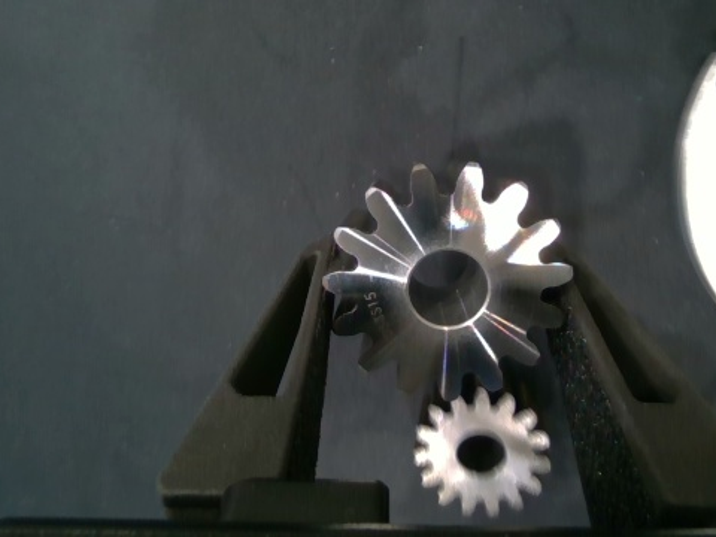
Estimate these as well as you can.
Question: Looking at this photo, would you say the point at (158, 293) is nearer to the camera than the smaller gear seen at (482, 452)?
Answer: No.

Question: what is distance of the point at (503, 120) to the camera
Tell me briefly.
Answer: About 6.0 inches from the camera.

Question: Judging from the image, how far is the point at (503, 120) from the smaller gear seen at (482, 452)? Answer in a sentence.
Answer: That's roughly 4.2 inches.

